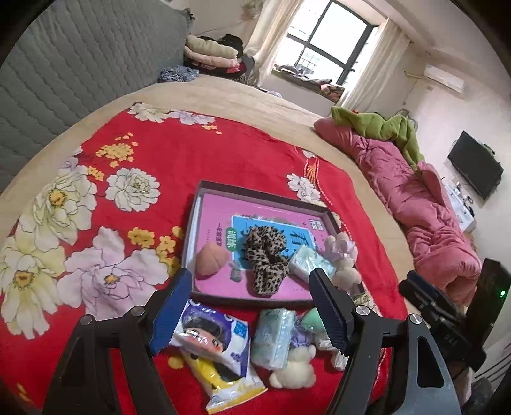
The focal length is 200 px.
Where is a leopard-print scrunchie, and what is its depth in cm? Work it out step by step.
Position in the image: (265, 242)
Opposite edges: (250, 261), (286, 259)
Apparent size = sqrt((286 - 250)^2 + (261 - 259)^2) = 36 px
Real size ≈ 5.4 cm
Depth = focal length * real size / apparent size = 200 * 5.4 / 36 = 30.0 cm
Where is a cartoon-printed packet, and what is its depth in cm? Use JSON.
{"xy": [211, 335], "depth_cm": 17.6}
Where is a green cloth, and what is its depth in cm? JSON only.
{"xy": [369, 125], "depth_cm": 89.1}
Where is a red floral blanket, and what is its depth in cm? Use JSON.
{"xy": [98, 241], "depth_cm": 22.3}
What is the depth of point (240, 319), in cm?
23.4
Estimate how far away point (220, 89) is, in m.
1.036
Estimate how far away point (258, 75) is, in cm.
200.2
